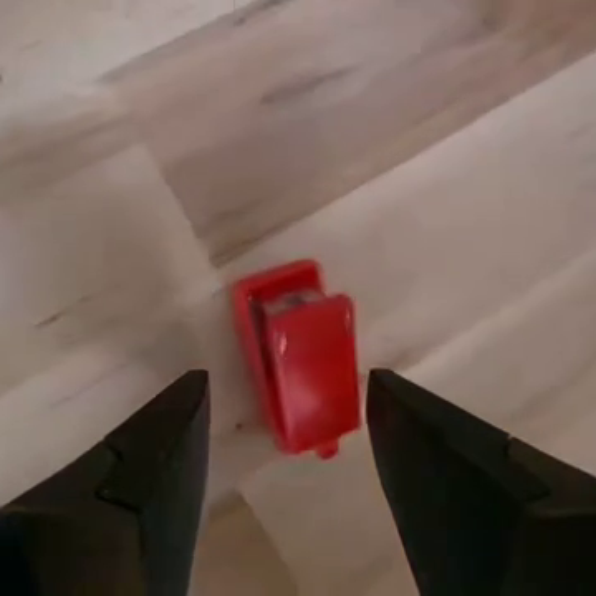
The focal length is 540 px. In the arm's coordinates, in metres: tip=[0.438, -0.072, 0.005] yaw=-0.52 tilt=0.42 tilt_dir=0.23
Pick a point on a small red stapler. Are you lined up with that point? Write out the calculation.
Small red stapler: pixel (300, 365)
Where the gripper would land: (296, 388)
Gap right in the picture ≈ -0.001 m
Gap up in the picture ≈ 0.006 m
Picture right, in the arm's axes = (cos(yaw), sin(yaw)) = (cos(-0.52), sin(-0.52)) = (0.868, -0.497)
Picture up, in the arm's axes = (-sin(yaw), cos(yaw)) = (0.497, 0.868)
Move = gap right * picture right + gap up * picture up = -0.001 * (0.868, -0.497) + 0.006 * (0.497, 0.868) = (0.002, 0.006) m
Target = tip + move = (0.438, -0.072) + (0.002, 0.006) = (0.440, -0.066) m
Distance to move = sqrt(0.002^2 + 0.006^2) = 0.006 m
Lined up (within 0.02 m)? 0.006 < 0.02, so yes
